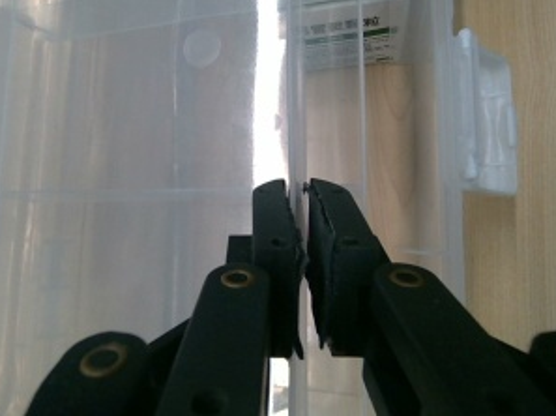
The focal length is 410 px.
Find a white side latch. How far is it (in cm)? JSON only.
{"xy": [482, 148], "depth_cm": 16.2}
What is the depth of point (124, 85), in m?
0.230
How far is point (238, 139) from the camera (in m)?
0.208
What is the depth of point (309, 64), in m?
0.273
